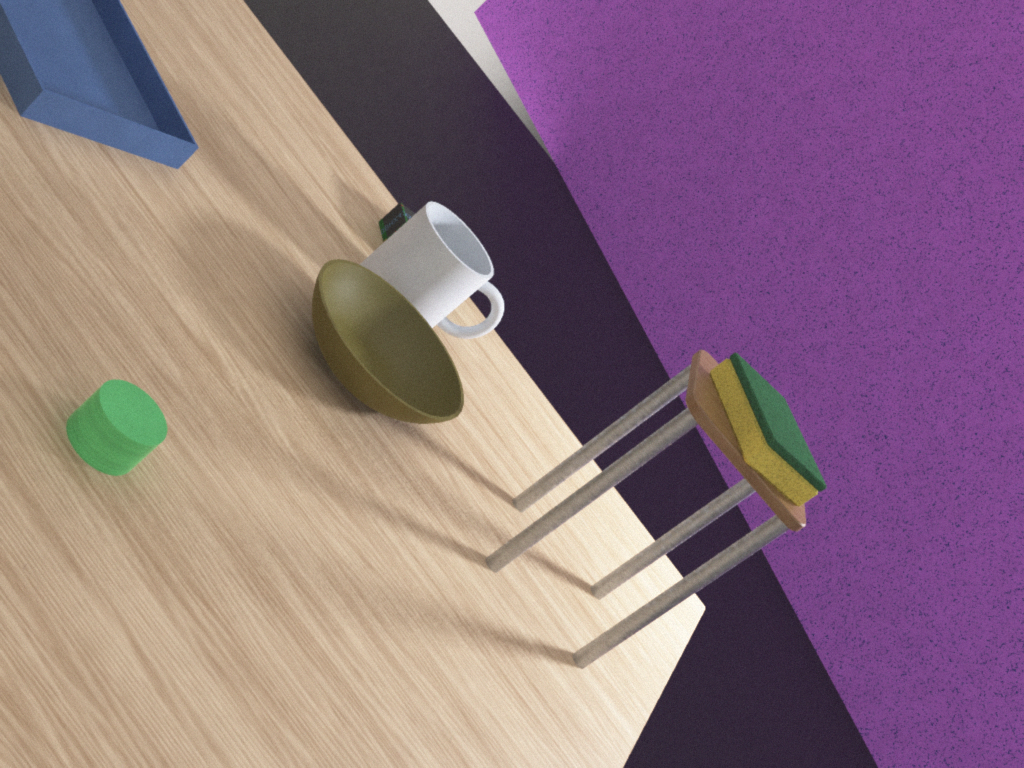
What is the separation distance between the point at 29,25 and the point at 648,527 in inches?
112.50

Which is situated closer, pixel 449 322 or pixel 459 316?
pixel 449 322

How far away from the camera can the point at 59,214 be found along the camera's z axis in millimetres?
699

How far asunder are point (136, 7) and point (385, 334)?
33.1 cm

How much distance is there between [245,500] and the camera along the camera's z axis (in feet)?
2.186

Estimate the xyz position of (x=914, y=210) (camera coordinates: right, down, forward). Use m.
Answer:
(1.409, -0.607, 4.300)

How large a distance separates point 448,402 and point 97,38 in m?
0.357

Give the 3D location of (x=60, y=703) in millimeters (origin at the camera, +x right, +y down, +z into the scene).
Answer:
(-178, 126, 485)

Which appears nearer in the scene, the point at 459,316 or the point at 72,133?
the point at 72,133

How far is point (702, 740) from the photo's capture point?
2.885 meters

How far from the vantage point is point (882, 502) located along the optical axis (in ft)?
13.188

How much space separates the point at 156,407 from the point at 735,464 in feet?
1.177

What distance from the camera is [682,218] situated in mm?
4922

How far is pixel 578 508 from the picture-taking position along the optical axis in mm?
810

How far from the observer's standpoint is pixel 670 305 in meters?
4.815

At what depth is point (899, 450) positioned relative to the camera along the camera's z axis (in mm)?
4043

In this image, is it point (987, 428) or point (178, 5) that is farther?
point (987, 428)
